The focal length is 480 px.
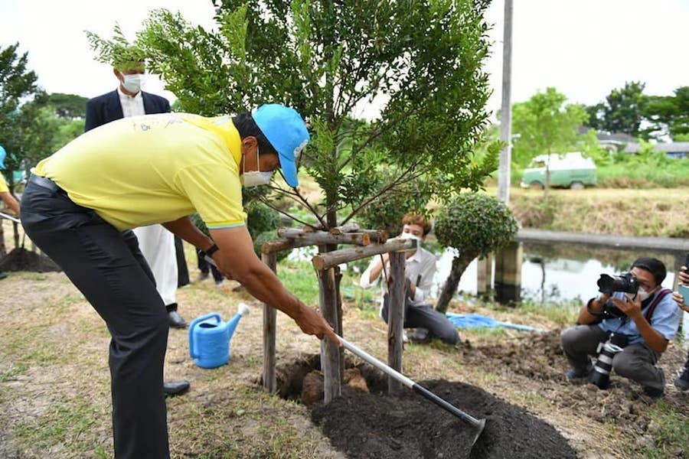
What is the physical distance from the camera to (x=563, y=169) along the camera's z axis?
1786 centimetres

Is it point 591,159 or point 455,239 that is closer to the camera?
point 455,239

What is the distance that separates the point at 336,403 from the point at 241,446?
62 cm

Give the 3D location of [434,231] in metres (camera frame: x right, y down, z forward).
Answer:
(1.04, 0.02, 5.52)

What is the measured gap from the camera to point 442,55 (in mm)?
2514

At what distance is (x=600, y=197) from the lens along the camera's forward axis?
567 inches

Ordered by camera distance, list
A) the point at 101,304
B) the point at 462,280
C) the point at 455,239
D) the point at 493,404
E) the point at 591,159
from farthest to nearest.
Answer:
the point at 591,159
the point at 462,280
the point at 455,239
the point at 493,404
the point at 101,304

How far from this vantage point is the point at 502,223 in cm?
502

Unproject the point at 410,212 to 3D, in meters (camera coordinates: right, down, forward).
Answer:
(0.53, -0.14, 3.82)

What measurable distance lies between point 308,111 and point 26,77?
19.1ft

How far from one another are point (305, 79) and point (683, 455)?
9.17 ft

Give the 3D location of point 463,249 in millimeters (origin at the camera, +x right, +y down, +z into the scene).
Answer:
(1290, 220, 5152)

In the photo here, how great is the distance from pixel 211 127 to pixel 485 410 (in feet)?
7.06

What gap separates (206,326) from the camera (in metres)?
3.36

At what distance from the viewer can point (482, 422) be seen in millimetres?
2455

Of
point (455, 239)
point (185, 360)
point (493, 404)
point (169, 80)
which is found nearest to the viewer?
point (169, 80)

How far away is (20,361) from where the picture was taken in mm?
3301

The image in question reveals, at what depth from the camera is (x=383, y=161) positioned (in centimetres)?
281

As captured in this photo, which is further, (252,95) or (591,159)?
(591,159)

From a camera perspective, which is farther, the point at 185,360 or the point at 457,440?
the point at 185,360

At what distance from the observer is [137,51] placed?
2.42 meters

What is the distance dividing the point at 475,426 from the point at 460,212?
114 inches

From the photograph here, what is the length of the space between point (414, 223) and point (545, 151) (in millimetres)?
13422
